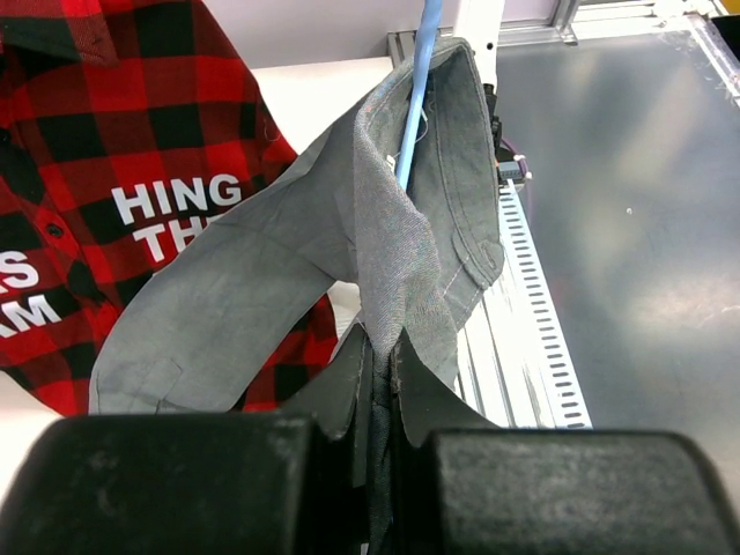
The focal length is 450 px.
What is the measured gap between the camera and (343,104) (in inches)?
27.43

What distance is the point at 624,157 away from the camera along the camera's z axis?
0.640m

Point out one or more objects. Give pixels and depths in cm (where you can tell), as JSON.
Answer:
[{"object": "grey shirt", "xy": [393, 243], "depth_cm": 13.1}, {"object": "hanger wire", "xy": [416, 93]}]

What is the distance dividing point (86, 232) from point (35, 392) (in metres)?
0.209

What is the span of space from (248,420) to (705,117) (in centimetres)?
85.3

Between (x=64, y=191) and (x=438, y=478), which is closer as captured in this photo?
(x=438, y=478)

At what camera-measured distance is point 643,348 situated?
0.514 meters

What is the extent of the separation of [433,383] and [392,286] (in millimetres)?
40

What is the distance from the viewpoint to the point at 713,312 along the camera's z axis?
53.2cm

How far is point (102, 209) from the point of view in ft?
1.268

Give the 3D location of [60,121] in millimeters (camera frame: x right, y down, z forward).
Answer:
(-236, -117, 335)

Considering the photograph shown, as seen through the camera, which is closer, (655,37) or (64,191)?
(64,191)

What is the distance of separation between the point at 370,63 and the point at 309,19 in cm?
11.8

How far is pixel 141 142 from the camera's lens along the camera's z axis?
1.206 feet

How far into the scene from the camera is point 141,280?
42.9 cm

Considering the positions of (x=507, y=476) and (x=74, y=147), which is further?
(x=74, y=147)

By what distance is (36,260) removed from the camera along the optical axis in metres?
0.397

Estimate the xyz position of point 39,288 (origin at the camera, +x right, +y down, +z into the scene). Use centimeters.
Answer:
(-30.9, 0.9, 41.1)
